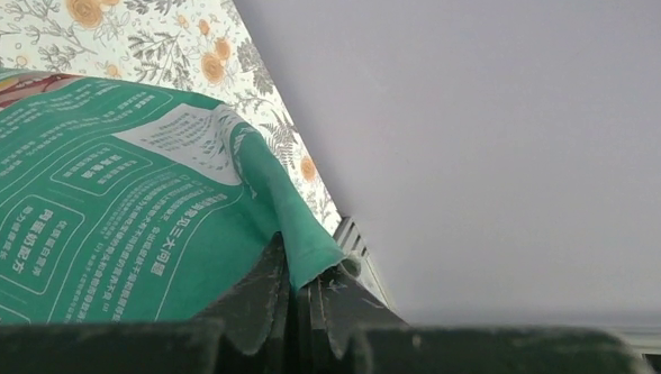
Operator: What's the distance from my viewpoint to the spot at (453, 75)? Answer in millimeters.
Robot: Approximately 674 mm.
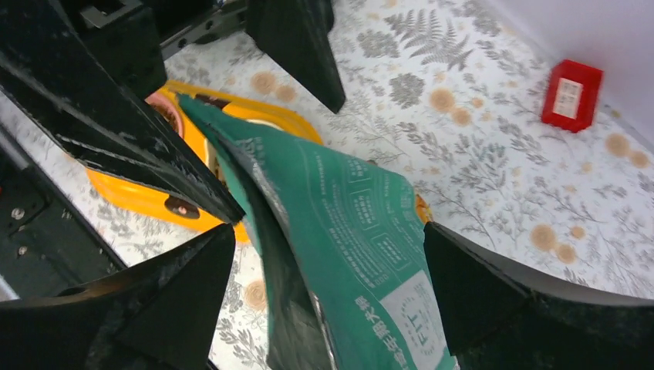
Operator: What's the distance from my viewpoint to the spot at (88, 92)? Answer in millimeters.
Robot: Approximately 106 mm.
